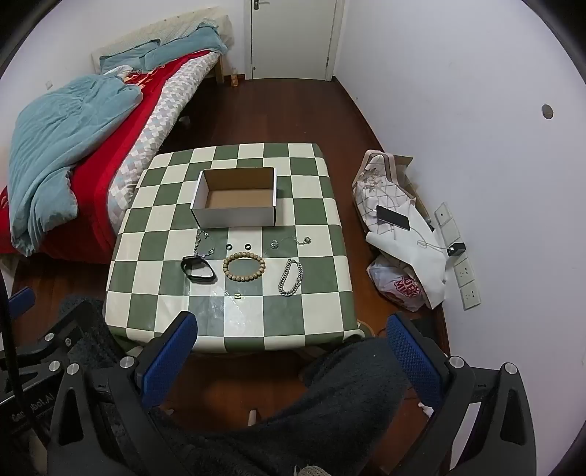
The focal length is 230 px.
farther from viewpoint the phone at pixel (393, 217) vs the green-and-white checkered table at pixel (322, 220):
the phone
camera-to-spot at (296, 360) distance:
78.7cm
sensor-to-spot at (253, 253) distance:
47.5cm
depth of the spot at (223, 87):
182.7cm
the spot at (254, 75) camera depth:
189.7cm
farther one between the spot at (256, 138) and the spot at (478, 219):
the spot at (256, 138)
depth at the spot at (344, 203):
115.6cm
